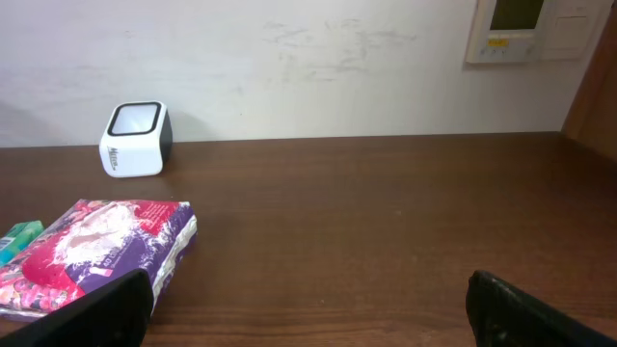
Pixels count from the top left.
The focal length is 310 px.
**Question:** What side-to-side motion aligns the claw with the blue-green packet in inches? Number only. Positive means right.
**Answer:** -10.9

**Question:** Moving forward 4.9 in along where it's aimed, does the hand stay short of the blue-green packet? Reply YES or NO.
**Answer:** YES.

